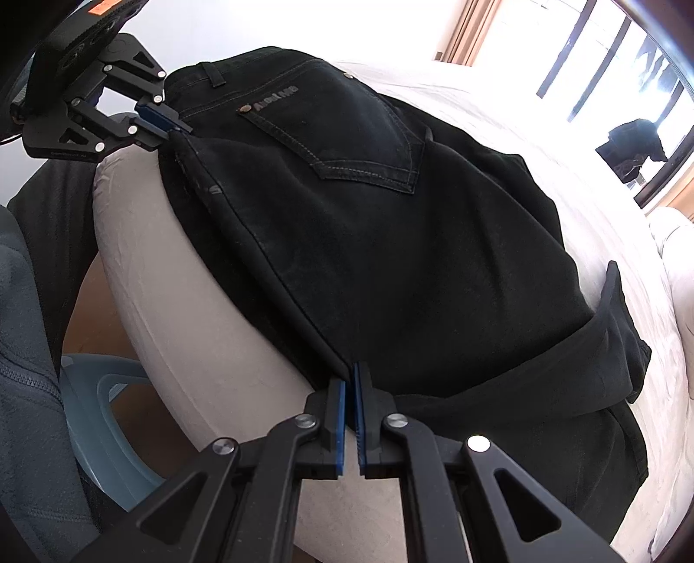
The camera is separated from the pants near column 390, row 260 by 6 in.
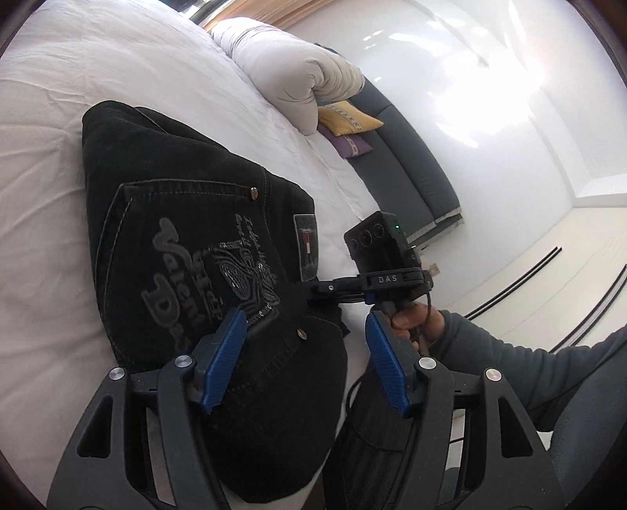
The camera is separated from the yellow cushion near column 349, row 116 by 57 in.
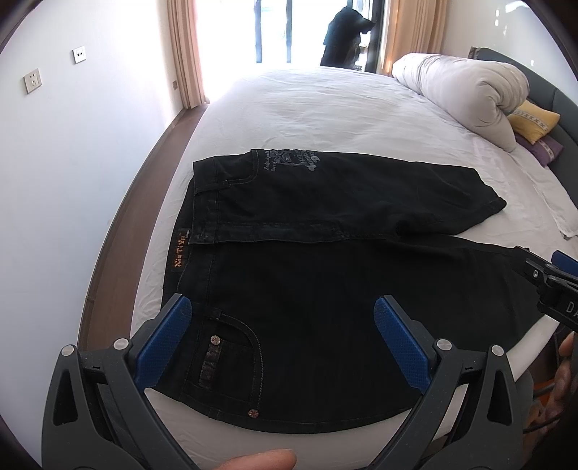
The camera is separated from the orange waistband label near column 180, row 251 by 10 in.
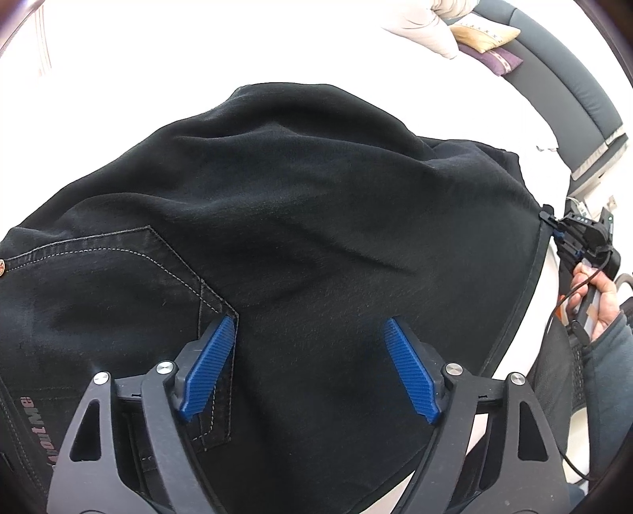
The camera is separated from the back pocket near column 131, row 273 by 4 in.
